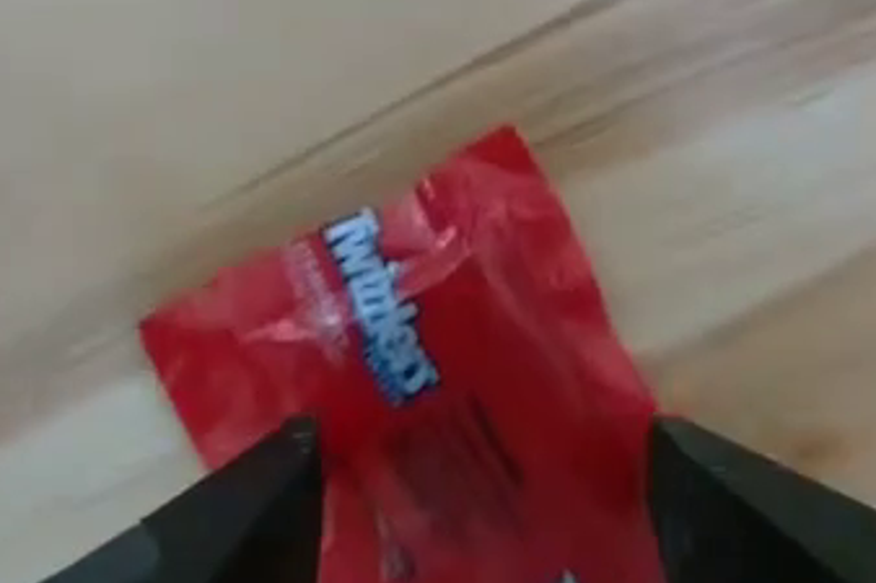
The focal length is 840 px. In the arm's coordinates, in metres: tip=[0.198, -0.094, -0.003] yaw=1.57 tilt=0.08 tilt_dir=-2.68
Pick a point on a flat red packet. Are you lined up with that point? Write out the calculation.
Flat red packet: pixel (444, 454)
Where the gripper would land: (488, 446)
Gap right in the image ≈ -0.006 m
Gap up in the image ≈ -0.001 m
Image right, in the arm's axes = (cos(yaw), sin(yaw)) = (cos(1.57), sin(1.57)) = (0.001, 1.000)
Image up, in the arm's axes = (-sin(yaw), cos(yaw)) = (-1.000, 0.001)
Move = gap right × image right + gap up × image up = -0.006 × (0.001, 1.000) + (-0.001) × (-1.000, 0.001) = (0.001, -0.006) m
Target = tip + move = (0.198, -0.094) + (0.001, -0.006) = (0.199, -0.100) m
Length of the move = √(0.001² + (-0.006)²) = 0.006 m
Lined up (within 0.02 m)? 0.006 < 0.02, so yes
